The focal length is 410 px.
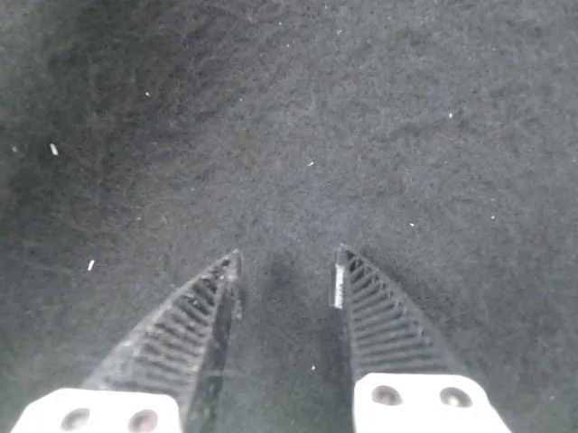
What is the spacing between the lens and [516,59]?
141mm

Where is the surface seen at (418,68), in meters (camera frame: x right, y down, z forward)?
(0.045, -0.048, 0.139)

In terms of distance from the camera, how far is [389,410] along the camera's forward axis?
0.239ft

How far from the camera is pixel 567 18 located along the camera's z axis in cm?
14.3

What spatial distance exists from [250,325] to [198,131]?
65 mm

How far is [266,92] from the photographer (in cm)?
13.6

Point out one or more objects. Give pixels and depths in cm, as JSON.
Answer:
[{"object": "bare worktop", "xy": [298, 109], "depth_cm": 13.6}]

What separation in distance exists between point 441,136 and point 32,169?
0.133 metres

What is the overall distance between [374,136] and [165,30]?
3.04 inches

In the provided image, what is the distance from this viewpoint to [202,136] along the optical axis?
0.441ft

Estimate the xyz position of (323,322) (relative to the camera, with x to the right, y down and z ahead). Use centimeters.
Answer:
(1.3, 3.6, 13.2)

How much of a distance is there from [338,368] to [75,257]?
3.55 inches

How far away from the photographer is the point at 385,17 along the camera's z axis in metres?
0.140

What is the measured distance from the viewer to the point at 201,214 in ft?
0.435

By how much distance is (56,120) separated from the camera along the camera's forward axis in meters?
0.132
